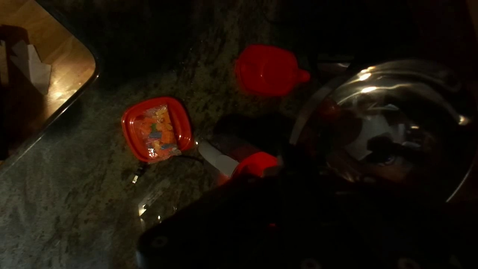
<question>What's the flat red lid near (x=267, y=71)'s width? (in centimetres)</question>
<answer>Around 13.7 cm</answer>
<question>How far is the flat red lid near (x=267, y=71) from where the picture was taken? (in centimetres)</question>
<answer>Around 76.0 cm</answer>
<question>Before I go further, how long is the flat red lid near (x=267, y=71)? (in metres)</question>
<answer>Around 0.228 m</answer>
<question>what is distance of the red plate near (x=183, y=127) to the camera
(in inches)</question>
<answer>Around 27.9 in</answer>
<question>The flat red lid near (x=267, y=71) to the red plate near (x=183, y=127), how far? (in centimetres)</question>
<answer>Around 27.6 cm</answer>
